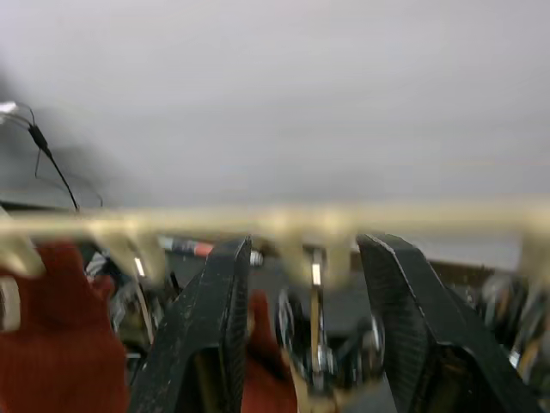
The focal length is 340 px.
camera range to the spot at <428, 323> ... 61 millimeters
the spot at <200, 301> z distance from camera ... 68 millimeters
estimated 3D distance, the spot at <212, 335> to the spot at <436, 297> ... 43 millimeters
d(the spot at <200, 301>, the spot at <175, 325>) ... 7 millimeters
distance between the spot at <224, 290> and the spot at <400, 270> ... 38 millimeters
